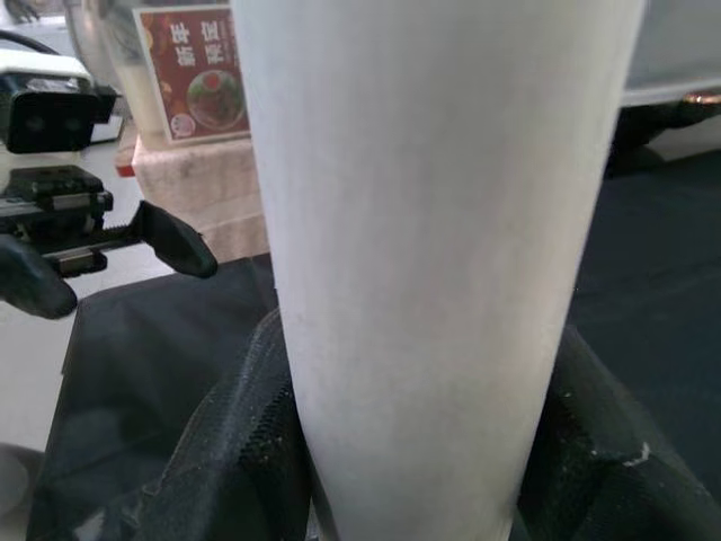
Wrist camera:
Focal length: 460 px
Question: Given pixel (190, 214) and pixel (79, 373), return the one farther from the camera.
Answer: pixel (190, 214)

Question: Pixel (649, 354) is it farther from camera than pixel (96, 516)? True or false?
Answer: true

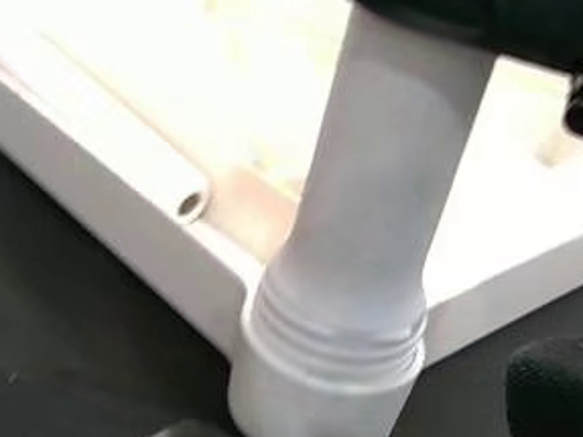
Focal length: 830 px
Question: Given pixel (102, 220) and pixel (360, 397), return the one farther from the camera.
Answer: pixel (102, 220)

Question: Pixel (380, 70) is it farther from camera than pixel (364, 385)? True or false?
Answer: false

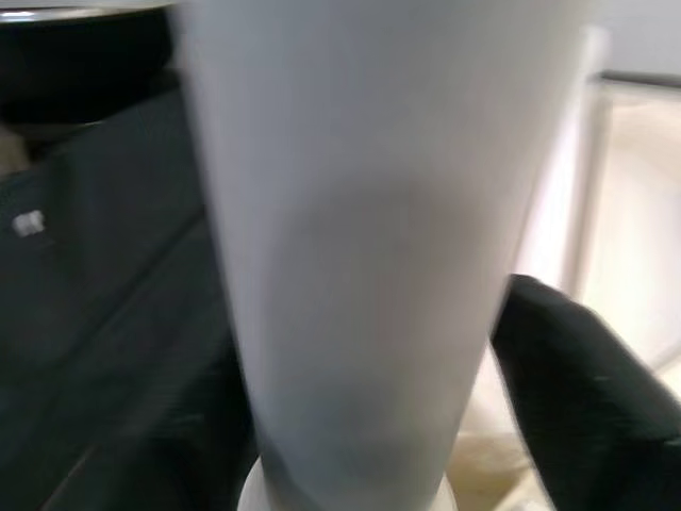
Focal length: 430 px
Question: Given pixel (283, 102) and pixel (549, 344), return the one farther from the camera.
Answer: pixel (549, 344)

